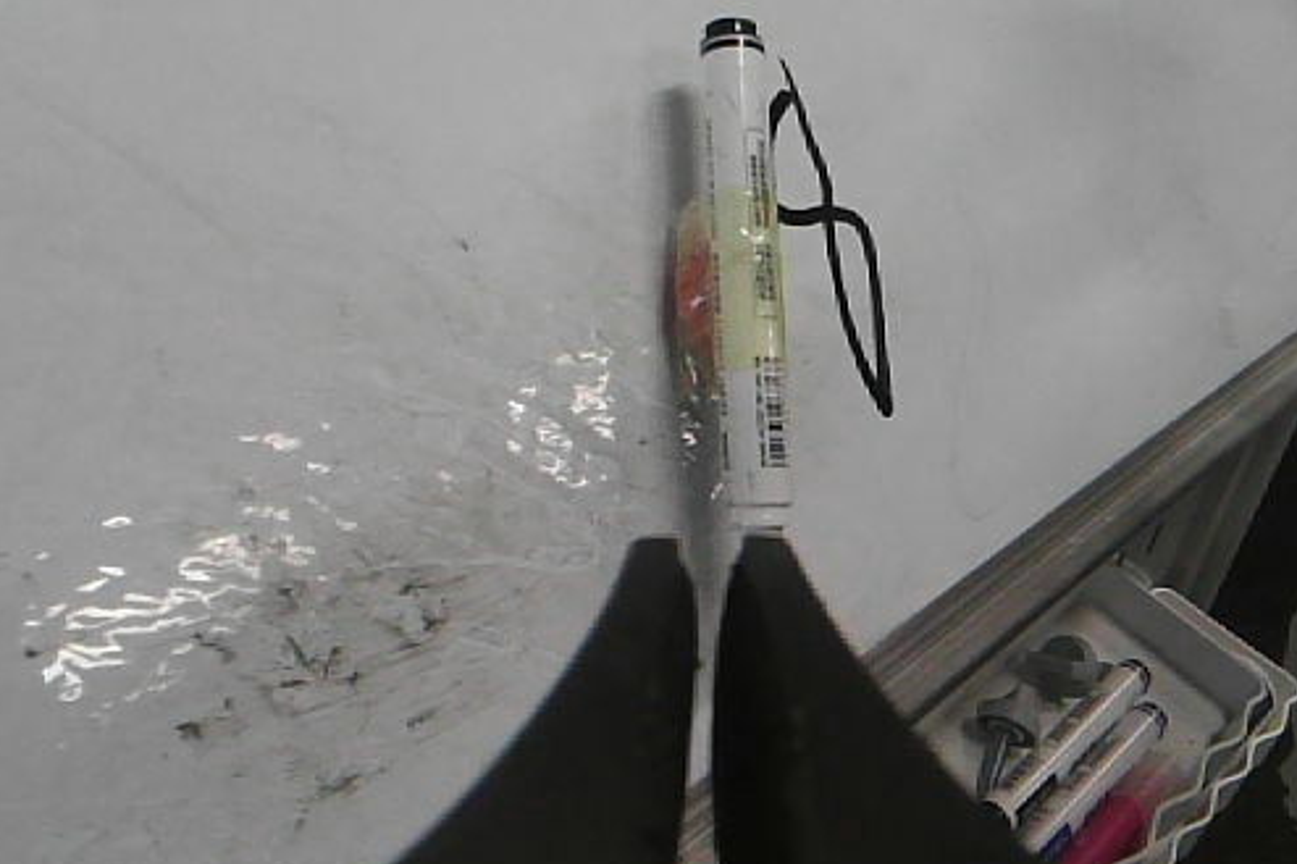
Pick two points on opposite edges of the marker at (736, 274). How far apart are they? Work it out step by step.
Physical size ≈ 1.6 cm
Opposite edges: (711, 276), (780, 273)
Size in the image = √((780 - 711)² + (276 - 273)²) = 69 px
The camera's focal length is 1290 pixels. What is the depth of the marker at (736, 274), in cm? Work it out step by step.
Distance = focal length · physical size / size in the image = 1290 · 1.6 / 69 = 29.9 cm
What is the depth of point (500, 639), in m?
0.25
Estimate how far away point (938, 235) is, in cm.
37.0
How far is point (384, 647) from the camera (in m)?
0.23
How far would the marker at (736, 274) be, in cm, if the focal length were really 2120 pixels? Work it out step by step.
Distance = focal length · physical size / size in the image = 2120 · 1.6 / 69 = 49.2 cm
